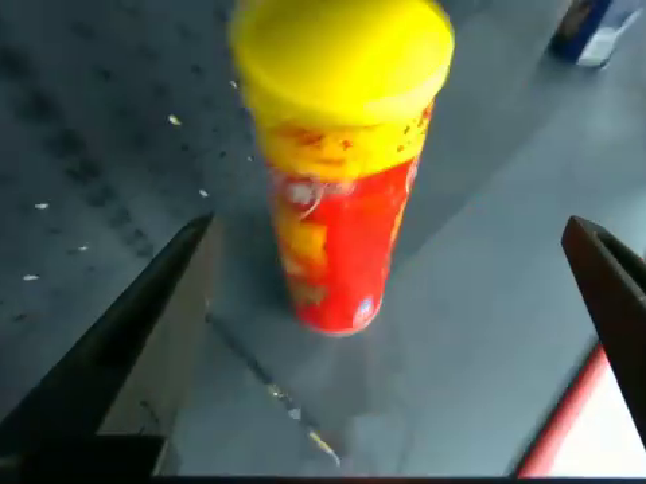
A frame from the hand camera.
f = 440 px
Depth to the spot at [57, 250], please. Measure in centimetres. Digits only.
28.5
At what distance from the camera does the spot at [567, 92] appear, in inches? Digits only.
16.6
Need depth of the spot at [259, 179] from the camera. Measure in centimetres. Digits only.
36.6
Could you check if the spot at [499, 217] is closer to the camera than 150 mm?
No.
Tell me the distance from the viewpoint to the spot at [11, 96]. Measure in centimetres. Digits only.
21.6
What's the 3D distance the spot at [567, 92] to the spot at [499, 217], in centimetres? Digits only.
18.4
